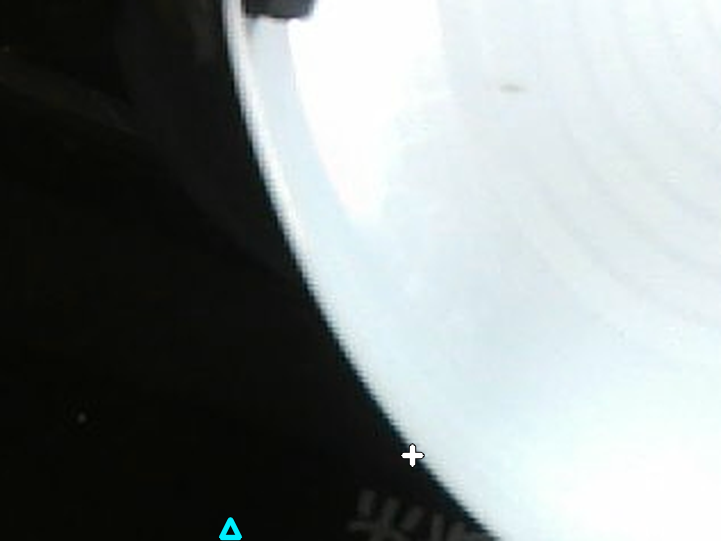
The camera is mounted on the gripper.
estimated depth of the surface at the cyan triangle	8 inches
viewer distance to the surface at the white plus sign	9 inches
